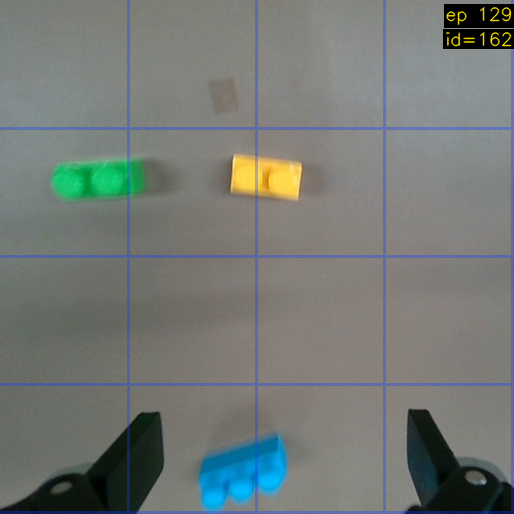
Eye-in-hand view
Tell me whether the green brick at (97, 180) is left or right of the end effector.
Left
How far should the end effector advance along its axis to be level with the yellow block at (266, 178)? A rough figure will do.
Approximately 23 cm
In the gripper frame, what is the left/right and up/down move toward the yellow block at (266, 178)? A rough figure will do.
3 cm to the left, then 12 cm up
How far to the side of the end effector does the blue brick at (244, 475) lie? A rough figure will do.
6 cm to the left
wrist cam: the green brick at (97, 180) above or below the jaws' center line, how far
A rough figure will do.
11 cm up
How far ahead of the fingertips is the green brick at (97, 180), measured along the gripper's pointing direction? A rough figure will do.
Approximately 20 cm
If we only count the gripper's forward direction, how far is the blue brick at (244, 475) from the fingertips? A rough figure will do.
Approximately 27 cm
